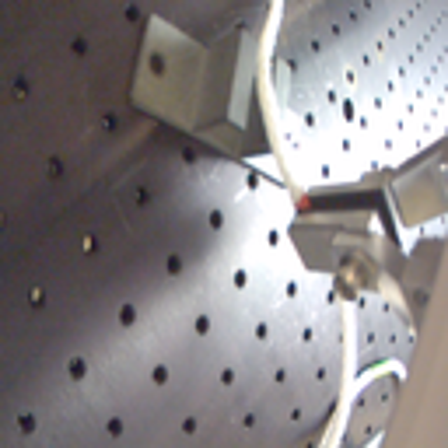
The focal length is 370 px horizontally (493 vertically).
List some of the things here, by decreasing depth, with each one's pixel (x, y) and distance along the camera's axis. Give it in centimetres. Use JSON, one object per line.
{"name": "white cable", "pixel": [390, 365], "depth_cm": 24.8}
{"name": "metal angle bracket", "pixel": [180, 82], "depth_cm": 14.3}

